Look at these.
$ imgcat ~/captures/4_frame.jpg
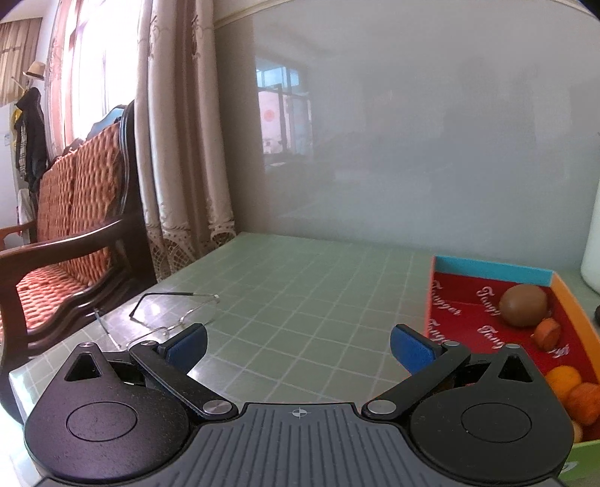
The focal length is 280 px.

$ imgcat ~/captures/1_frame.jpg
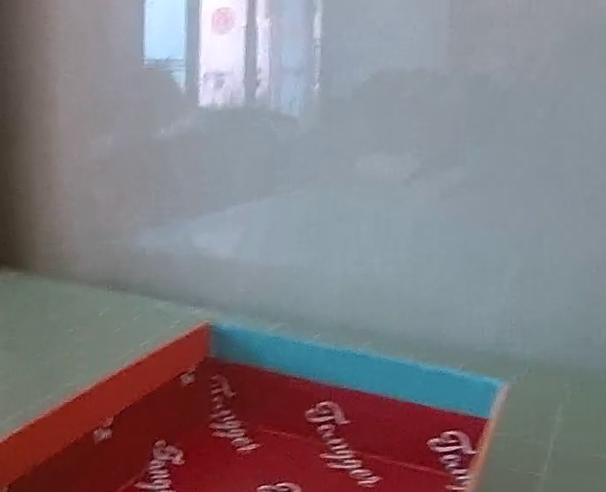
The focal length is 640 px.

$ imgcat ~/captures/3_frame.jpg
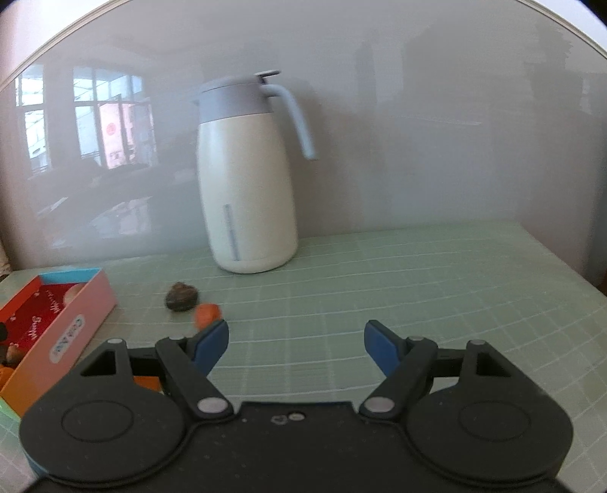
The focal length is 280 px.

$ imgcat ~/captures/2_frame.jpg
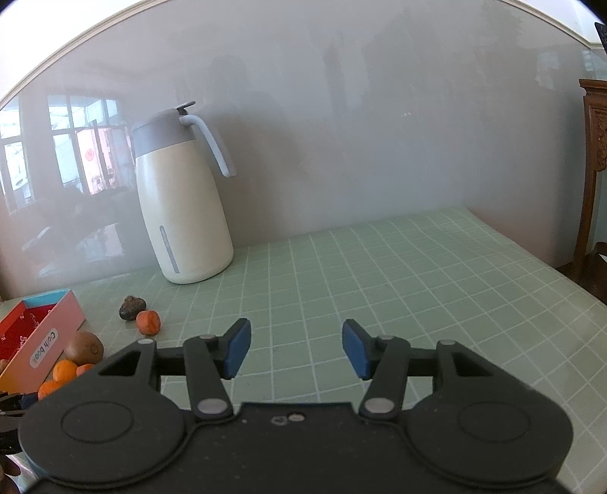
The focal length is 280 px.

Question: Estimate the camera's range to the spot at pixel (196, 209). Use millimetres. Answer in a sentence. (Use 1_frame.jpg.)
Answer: The spot at pixel (196, 209) is at a depth of 595 mm.

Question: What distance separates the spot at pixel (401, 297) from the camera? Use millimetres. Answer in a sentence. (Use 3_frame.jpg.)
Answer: Along the camera's viewing axis, the spot at pixel (401, 297) is 311 mm out.

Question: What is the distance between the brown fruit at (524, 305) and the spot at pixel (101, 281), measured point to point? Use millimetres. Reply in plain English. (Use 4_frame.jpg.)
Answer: Straight-line distance, the brown fruit at (524, 305) to the spot at pixel (101, 281): 857 mm.

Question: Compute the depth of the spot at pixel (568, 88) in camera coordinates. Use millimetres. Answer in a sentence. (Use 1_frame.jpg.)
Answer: The distance from the camera to the spot at pixel (568, 88) comes out to 428 mm.

